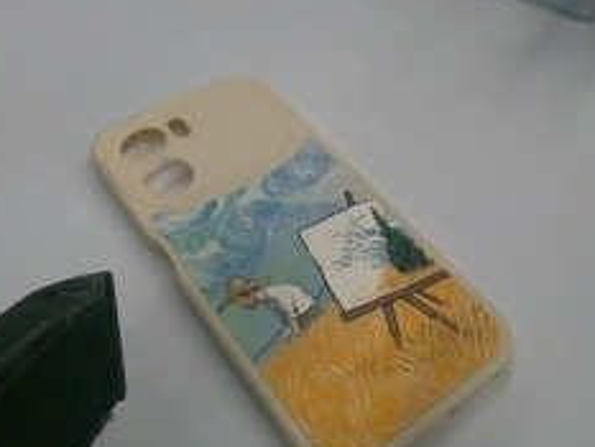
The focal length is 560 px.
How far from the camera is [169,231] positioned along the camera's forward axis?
210 millimetres

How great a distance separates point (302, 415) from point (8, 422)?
115 mm

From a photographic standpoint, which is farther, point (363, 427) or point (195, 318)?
point (195, 318)

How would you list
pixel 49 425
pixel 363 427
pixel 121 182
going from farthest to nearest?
pixel 121 182
pixel 363 427
pixel 49 425

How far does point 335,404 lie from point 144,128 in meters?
0.14

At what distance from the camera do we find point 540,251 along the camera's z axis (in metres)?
0.22

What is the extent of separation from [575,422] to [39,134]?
0.794 ft

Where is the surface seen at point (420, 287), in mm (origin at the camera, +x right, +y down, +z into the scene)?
(44, 23, 193)

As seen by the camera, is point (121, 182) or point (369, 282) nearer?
point (369, 282)

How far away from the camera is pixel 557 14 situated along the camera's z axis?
1.042ft

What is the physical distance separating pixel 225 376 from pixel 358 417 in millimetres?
47

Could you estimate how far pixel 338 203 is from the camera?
8.59 inches

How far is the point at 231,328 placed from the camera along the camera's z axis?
0.607 ft

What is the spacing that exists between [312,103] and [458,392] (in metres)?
0.15

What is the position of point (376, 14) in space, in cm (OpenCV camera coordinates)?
(4.5, -11.6, 31.2)

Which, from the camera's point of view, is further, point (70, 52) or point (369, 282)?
point (70, 52)

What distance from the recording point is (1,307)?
0.20 m

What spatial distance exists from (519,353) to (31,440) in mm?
166

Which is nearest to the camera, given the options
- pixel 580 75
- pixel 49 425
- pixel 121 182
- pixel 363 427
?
pixel 49 425

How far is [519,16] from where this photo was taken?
31.5cm

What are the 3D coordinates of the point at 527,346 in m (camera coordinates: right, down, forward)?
(0.083, 0.044, 0.191)

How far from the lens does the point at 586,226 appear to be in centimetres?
22.4

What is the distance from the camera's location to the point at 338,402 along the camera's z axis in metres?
0.17
